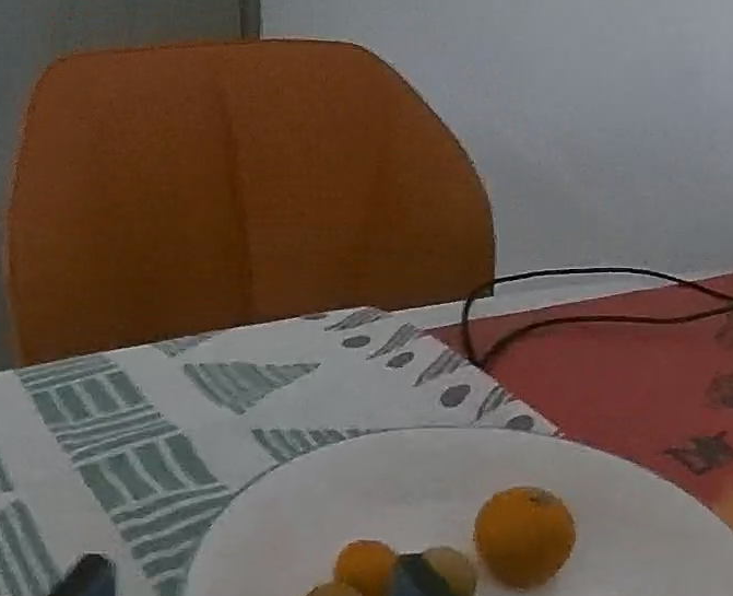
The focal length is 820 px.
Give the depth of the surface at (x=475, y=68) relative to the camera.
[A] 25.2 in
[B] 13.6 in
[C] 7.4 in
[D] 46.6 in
[D]
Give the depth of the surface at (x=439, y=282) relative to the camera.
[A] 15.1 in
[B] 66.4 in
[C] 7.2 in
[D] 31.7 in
[D]
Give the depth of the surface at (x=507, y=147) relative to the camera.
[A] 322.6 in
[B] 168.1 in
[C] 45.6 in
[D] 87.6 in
[C]
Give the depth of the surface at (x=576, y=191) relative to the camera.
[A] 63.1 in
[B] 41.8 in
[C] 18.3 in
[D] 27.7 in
[B]
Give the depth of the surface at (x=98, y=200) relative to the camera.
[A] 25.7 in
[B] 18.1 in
[A]
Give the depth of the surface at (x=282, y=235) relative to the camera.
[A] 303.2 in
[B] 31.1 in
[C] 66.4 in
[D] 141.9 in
[B]
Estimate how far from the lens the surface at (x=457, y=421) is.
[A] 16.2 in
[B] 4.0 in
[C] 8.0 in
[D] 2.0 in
[A]
